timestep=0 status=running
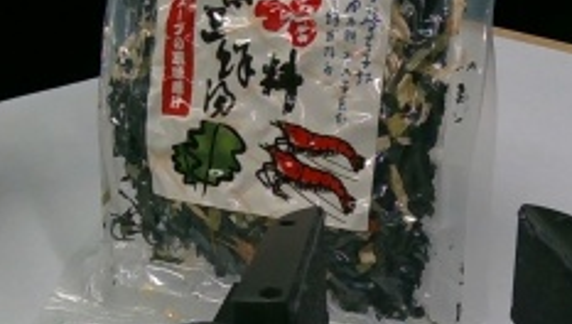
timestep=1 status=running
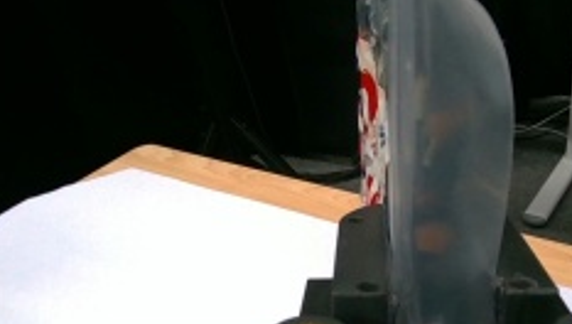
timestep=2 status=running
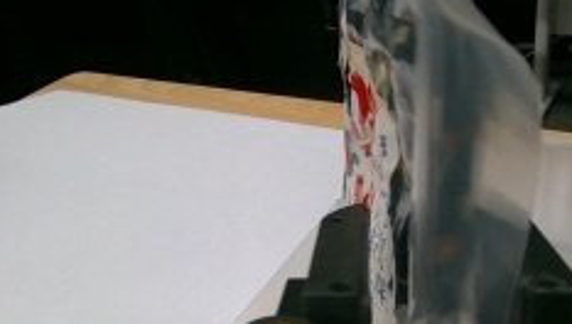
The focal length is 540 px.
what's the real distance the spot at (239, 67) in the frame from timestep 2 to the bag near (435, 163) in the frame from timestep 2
About 169.9 centimeters.
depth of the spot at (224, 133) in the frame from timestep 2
About 50.7 centimeters.
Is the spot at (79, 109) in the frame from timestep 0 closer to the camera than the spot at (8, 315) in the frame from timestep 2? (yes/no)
No.
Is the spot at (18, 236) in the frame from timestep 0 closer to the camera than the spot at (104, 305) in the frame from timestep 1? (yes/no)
Yes.
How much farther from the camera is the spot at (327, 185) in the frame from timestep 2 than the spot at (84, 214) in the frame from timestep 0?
7.6 centimeters.
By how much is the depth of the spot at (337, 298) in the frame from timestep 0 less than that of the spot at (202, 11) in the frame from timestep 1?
132.4 centimeters.
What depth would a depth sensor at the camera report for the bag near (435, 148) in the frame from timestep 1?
About 7.2 centimeters.
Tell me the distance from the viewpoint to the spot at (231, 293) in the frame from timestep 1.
About 47.8 centimeters.
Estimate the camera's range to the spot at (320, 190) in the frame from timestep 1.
About 61.2 centimeters.
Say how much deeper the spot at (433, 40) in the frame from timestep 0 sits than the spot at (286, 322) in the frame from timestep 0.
About 11.4 centimeters.
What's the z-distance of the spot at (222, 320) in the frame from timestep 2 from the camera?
About 31.2 centimeters.
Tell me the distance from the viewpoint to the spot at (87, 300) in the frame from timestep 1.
About 51.3 centimeters.
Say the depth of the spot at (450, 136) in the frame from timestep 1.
About 7.2 centimeters.
